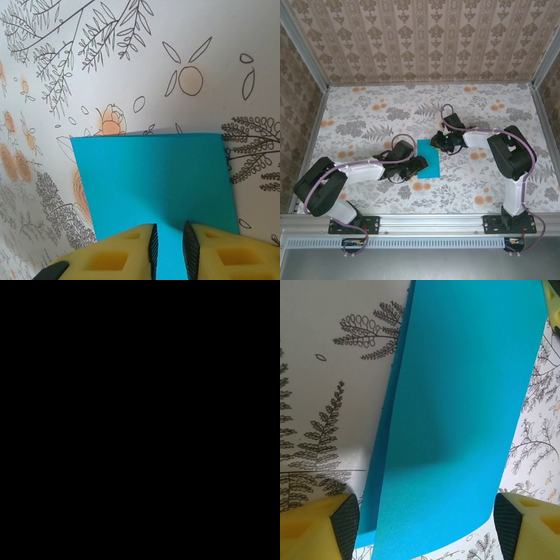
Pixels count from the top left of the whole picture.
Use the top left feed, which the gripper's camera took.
* **Image-frame vertical shift to point the gripper at the paper at pixel column 158, row 179:** Up
* **TCP approach distance the paper at pixel column 158, row 179:** 0.010 m
* **the paper at pixel column 158, row 179 horizontal offset from tool tip:** Left 0.007 m
